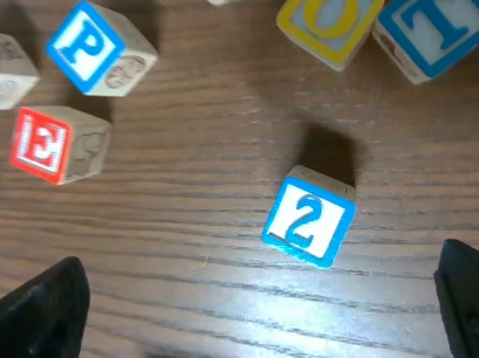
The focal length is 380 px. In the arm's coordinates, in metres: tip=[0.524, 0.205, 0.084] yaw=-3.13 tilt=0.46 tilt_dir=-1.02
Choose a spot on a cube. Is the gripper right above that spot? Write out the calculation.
Cube: at (312, 213)
Where the gripper would land: (288, 229)
Offset right in the picture ≈ 0.009 m
Offset up in the picture ≈ 0.008 m
Picture right, in the arm's axes = (cos(yaw), sin(yaw)) = (cos(-3.13), sin(-3.13)) = (-1.000, -0.012)
Picture up, in the arm's axes = (-sin(yaw), cos(yaw)) = (0.012, -1.000)
Move = offset right * picture right + offset up * picture up = 0.009 * (-1.000, -0.012) + 0.008 * (0.012, -1.000) = (-0.009, -0.008) m
New position = tip + move = (0.524, 0.205) + (-0.009, -0.008) = (0.515, 0.197) m
Length of the move = sqrt((-0.009)^2 + (-0.008)^2) = 0.012 m
Lined up (within 0.02 m)? 0.012 < 0.02, so yes
